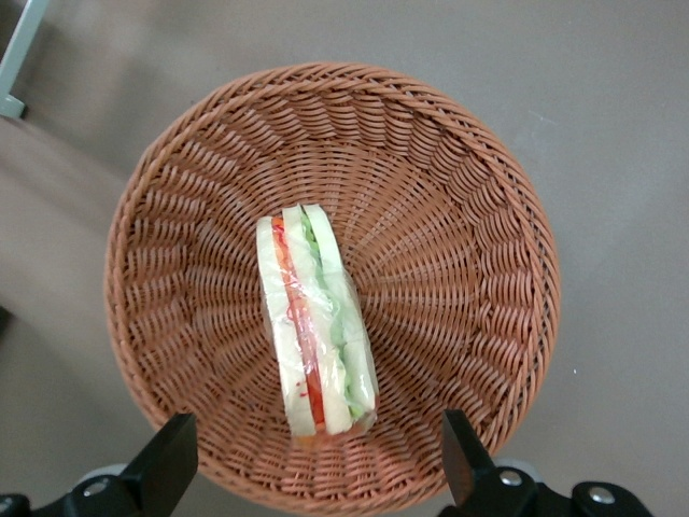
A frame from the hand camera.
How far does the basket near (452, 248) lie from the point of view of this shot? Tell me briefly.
It's 29.9 cm away.
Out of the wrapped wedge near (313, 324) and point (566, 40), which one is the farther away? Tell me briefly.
Point (566, 40), it's more distant.
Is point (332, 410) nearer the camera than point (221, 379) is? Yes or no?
yes
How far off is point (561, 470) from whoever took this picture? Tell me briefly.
About 32.2 cm.
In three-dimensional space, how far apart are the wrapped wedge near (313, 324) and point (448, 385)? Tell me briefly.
Around 13.5 cm, point to point.
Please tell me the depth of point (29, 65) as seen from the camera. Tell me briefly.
Estimated at 32.2 cm.
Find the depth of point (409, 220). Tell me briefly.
It's 29.8 cm away.
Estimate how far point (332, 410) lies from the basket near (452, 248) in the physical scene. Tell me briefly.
Somewhere around 15.1 cm.
